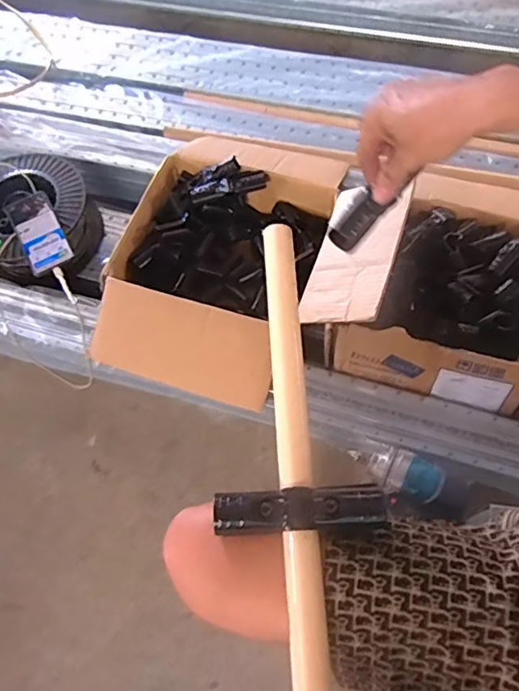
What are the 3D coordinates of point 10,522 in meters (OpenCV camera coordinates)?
(-0.399, 0.283, 0.888)

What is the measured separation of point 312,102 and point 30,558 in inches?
40.71

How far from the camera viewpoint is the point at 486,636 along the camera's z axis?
1.286ft

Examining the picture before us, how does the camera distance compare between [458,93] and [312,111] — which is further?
[312,111]

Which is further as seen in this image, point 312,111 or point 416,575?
point 312,111

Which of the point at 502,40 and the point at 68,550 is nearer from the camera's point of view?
the point at 68,550

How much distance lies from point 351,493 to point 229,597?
0.13 m

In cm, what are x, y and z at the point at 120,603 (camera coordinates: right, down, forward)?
(-21.4, 40.0, 85.6)

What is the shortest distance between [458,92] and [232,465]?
2.294 ft

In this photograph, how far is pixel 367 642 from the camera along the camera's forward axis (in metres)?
0.41

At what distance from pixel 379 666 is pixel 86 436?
68.0 cm

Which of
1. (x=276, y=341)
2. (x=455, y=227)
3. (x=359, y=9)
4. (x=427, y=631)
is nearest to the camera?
(x=427, y=631)

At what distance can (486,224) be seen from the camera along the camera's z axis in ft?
2.90

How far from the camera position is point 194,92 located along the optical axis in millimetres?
1213

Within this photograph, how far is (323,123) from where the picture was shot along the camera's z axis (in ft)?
3.78

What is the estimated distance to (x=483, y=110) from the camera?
0.39 meters

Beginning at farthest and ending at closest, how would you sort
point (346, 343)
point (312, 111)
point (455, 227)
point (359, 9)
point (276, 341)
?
point (359, 9) > point (312, 111) > point (455, 227) > point (346, 343) > point (276, 341)

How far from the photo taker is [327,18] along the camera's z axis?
1338mm

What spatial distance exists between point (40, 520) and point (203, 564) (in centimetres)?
54.7

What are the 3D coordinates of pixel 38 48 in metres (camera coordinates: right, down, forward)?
(-0.533, -0.720, 1.321)

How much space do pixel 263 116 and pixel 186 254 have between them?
0.41 metres

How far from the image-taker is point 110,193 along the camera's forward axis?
3.650 feet

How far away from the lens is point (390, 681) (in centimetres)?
41.5
